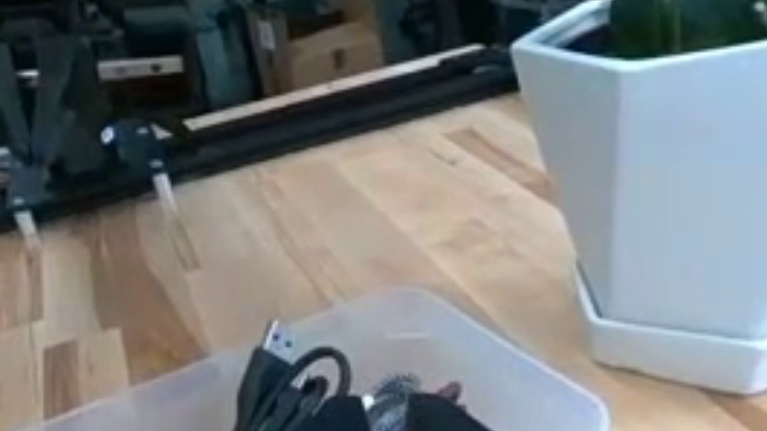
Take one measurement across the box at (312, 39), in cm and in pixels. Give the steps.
Physical size: about 45.3 cm
Opposite edges: (257, 52), (375, 25)
Size in pixels = sqrt((375 - 257)^2 + (52 - 25)^2) = 121 px
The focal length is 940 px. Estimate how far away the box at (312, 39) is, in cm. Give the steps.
Distance from the camera = focal length * physical size / size in pixels = 940 * 45.3 / 121 = 351.9 cm
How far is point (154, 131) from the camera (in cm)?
80.9
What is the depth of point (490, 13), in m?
3.144
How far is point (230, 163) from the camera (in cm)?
77.3
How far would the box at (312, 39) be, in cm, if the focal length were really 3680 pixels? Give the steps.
Distance from the camera = focal length * physical size / size in pixels = 3680 * 45.3 / 121 = 1377.7 cm
